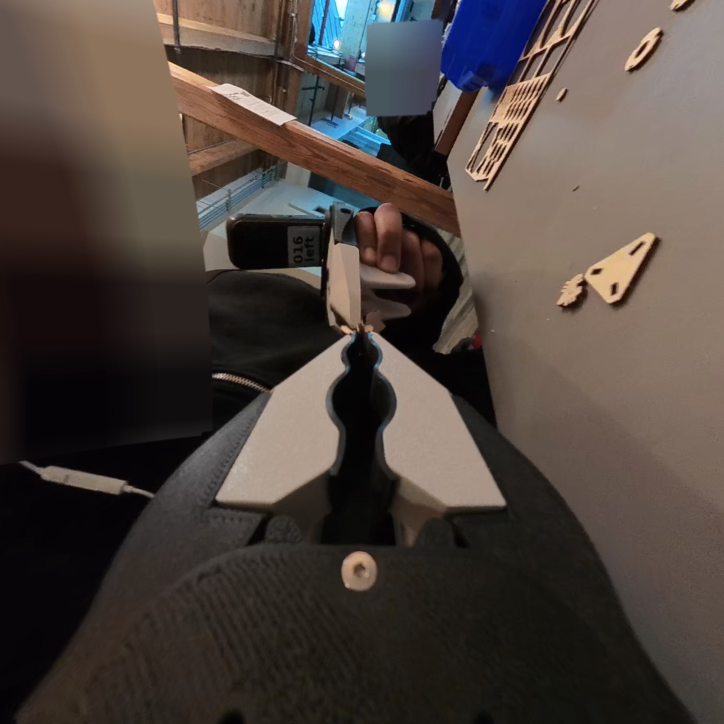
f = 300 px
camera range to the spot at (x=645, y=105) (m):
0.15
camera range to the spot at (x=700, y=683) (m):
0.07
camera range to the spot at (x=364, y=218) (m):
0.23
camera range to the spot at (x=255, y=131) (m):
1.76
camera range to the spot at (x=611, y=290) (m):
0.13
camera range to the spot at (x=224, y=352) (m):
0.32
